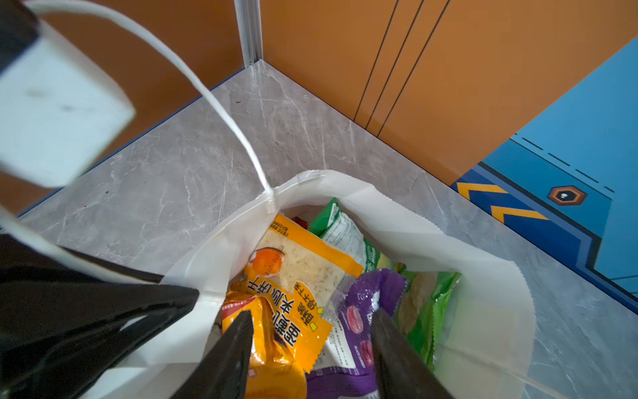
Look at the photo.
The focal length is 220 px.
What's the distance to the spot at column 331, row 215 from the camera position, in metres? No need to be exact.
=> 0.21
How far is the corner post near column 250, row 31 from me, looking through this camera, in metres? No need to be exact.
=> 0.58
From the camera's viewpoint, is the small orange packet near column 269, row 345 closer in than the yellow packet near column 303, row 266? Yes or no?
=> yes
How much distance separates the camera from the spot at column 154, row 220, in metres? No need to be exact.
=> 0.40
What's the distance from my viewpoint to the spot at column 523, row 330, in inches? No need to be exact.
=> 6
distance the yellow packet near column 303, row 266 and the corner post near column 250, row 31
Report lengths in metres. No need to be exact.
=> 0.62
